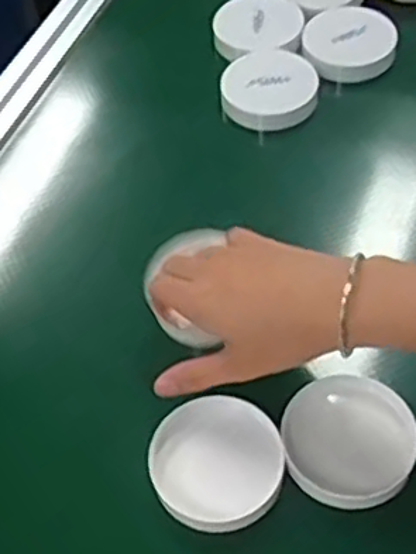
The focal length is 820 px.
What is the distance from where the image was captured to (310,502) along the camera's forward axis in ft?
1.57

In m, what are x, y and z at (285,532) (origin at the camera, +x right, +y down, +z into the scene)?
(0.045, 0.147, 0.476)

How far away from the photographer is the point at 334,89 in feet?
2.32

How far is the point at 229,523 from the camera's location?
47.7 cm

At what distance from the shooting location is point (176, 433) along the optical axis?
50.0 cm

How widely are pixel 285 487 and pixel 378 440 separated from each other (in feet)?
0.20

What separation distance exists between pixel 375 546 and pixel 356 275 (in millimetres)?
159

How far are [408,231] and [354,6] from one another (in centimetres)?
21.0

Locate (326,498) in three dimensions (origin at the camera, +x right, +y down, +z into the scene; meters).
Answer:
(0.068, 0.128, 0.479)

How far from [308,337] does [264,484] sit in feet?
0.32

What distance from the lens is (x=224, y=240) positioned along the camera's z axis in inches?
21.22

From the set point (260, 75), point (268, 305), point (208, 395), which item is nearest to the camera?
point (268, 305)

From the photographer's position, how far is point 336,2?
721mm

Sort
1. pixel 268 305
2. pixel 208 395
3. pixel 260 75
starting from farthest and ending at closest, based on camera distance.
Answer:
pixel 260 75, pixel 208 395, pixel 268 305

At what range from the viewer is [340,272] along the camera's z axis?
442 mm

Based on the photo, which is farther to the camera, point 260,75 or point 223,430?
point 260,75

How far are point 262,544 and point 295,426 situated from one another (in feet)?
0.23

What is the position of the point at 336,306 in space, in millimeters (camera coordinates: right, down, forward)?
(67, 16, 432)

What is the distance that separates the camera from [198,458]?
49.0 centimetres

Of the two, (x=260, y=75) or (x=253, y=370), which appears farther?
(x=260, y=75)

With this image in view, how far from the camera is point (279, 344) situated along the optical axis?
1.497 feet

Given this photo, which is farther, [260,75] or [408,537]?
[260,75]

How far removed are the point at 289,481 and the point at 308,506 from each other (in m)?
0.02
